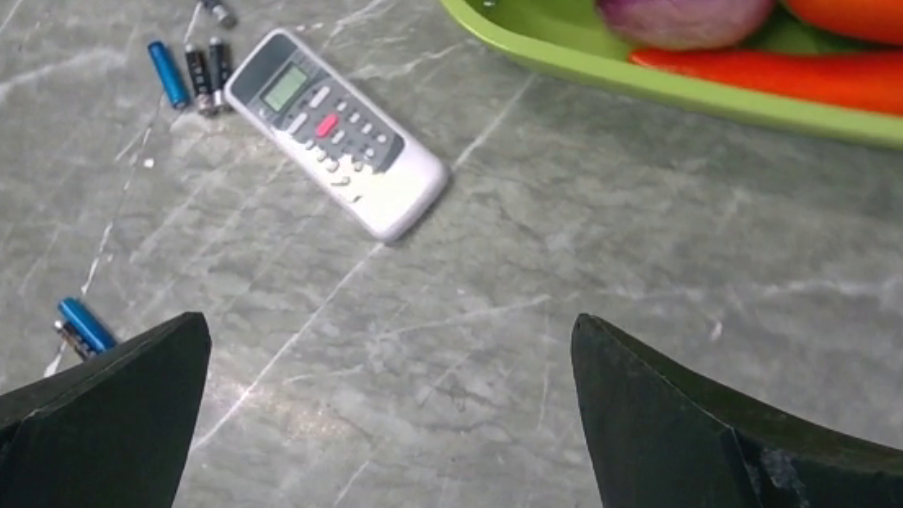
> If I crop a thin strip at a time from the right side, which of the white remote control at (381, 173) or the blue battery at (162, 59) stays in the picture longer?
The blue battery.
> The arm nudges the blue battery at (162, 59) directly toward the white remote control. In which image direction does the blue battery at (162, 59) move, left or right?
Right.
